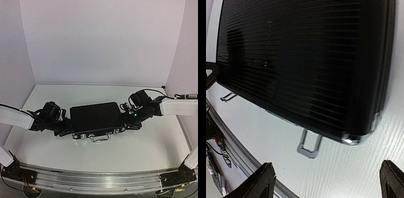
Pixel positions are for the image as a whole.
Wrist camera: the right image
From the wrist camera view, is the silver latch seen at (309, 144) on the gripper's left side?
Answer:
yes
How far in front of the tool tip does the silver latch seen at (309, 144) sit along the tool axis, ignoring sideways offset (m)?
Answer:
0.101 m
